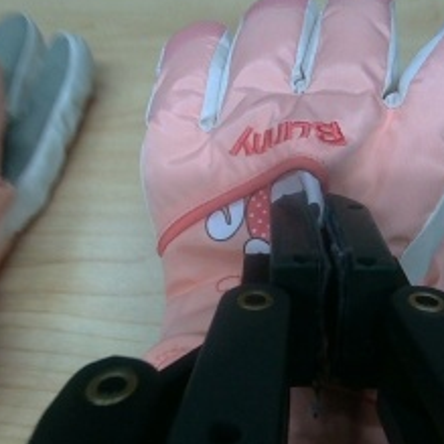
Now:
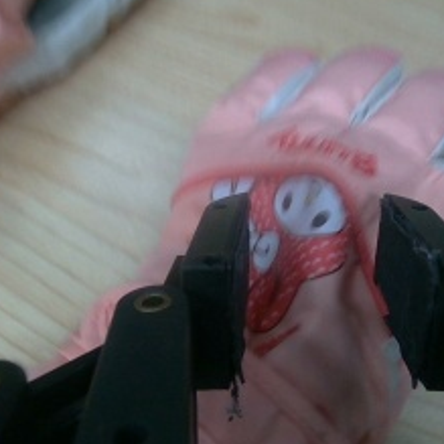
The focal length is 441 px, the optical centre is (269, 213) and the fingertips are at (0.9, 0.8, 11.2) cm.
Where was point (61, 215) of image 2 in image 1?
[93, 319]
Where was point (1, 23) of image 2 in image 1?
out of view
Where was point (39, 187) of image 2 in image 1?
[65, 304]
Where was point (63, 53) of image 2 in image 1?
[41, 189]
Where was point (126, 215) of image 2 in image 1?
[147, 296]
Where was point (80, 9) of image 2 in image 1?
[40, 148]
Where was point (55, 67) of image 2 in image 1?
[39, 203]
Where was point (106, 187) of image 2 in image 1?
[120, 280]
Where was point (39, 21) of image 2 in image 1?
[14, 172]
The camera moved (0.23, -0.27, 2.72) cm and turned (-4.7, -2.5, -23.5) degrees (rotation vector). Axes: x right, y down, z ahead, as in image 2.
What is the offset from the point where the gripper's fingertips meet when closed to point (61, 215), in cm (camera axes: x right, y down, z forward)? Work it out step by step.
In image 1: (93, 319)
Lens distortion: small
Without the rotation = (93, 319) rotated by (4.7, 2.5, 23.5) degrees = (96, 208)
Shift in x = 96 - 61 = 35 px
Pixels from centre = 96 - 269 = -173 px
Depth = (focal length * move right - pixels from centre * move ahead) / shift = (441 * 0.23 - (-173) * 2.72) / 35 = (101.43 - (-470.56)) / 35 = 571.99 / 35 = 16.3 cm
Right of the camera = (x - centre x) * depth / focal length = (61 - 269) * 16.3 / 441 = -7.7 cm
Down from the camera = (y - centre y) * depth / focal length = (215 - 213) * 16.3 / 441 = 0.1 cm
Offset = (right, down, depth) - fingertips = (-7.7, 0.1, 16.3) - (0.9, 0.8, 11.2) = (-8.6, -0.7, 5.1) cm
Between the fingers? no
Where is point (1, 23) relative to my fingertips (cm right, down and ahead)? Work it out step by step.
In image 1: out of view, so can't triangulate
Depth ≈ 14.2 cm
Right of the camera = (x - centre x) * depth / focal length = (1 - 269) * 14.2 / 441 = -8.6 cm
Down from the camera = (y - centre y) * depth / focal length = (23 - 213) * 14.2 / 441 = -6.1 cm
Offset = (right, down, depth) - fingertips = (-8.6, -6.1, 14.2) - (0.9, 0.8, 11.2) = (-9.5, -6.9, 3.0) cm
Between the fingers? no
